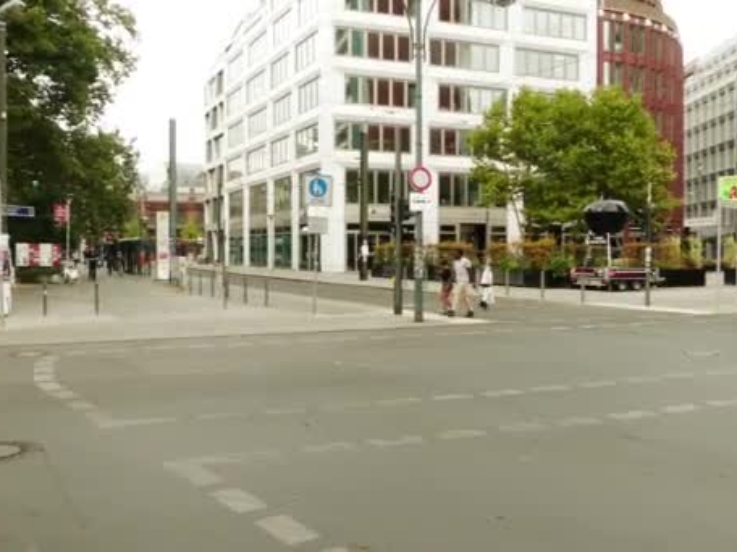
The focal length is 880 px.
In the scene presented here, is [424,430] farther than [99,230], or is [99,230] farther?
[99,230]

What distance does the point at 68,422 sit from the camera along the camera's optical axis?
7888mm

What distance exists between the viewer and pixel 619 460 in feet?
21.2

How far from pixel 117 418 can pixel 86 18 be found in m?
32.8

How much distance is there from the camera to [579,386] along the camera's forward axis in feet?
32.8

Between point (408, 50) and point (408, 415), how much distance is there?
184ft

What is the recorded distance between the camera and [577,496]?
5.51m

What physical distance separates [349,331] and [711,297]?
53.3ft

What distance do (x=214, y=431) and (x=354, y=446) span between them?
1326 mm

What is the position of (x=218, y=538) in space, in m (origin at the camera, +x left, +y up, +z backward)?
(0.80, -1.41, -4.69)

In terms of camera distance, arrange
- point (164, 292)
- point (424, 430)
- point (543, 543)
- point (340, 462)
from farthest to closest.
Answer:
1. point (164, 292)
2. point (424, 430)
3. point (340, 462)
4. point (543, 543)

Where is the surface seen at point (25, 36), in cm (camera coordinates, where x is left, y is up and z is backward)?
(1279, 894, -3231)

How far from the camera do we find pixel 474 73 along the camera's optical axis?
63.0m

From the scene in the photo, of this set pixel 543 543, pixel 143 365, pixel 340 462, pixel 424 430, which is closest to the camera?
pixel 543 543

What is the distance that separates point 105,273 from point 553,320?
44621 mm

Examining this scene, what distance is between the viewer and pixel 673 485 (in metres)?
5.78

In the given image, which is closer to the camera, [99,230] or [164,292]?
[164,292]

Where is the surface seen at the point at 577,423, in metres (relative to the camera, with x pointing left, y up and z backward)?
(-1.87, -1.32, -7.88)

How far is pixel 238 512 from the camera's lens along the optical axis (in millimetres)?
5160

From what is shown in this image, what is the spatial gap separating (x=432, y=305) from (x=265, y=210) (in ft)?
157

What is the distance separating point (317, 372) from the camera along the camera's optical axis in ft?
37.1

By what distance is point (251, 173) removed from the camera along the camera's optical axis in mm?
77242
